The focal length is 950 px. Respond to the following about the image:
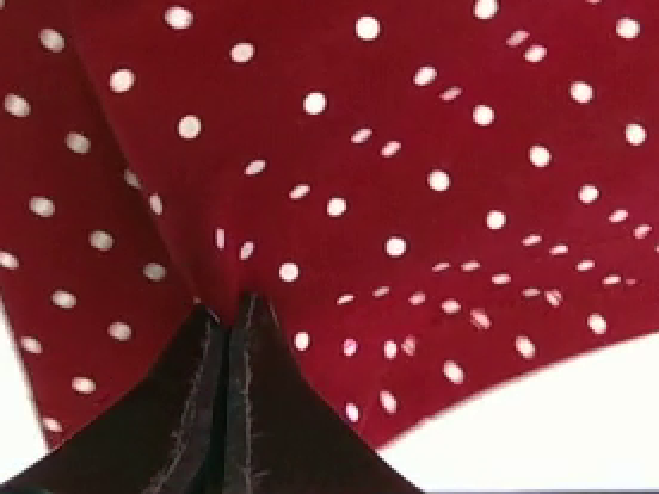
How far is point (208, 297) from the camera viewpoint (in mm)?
156

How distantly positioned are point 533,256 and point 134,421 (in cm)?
10.0

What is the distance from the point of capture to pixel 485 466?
225 millimetres

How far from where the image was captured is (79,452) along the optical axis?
0.086m

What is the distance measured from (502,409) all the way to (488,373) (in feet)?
0.085

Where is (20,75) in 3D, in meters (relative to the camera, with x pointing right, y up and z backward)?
(-0.049, 0.027, -0.144)

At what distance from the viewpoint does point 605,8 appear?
147 millimetres

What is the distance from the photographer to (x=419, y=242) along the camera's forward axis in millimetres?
166

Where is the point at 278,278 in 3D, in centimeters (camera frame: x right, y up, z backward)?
(-0.9, -0.5, -16.1)

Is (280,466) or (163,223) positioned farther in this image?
(163,223)

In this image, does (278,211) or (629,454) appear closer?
(278,211)

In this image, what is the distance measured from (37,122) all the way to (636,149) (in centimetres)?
10.0

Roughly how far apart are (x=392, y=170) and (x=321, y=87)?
0.79 inches

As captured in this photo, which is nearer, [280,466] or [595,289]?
[280,466]

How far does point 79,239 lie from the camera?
16.2cm

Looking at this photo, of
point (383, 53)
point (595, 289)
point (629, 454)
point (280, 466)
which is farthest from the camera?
point (629, 454)

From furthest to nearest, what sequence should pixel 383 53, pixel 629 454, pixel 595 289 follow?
pixel 629 454 → pixel 595 289 → pixel 383 53

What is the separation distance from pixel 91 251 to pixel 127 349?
0.86 inches

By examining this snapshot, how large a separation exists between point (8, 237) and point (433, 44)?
79 mm

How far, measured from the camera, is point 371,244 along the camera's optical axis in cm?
16.4

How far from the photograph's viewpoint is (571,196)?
16.5 cm

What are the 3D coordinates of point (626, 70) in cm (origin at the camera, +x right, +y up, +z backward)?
(4.8, 2.9, -15.4)

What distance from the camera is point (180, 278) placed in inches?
6.50
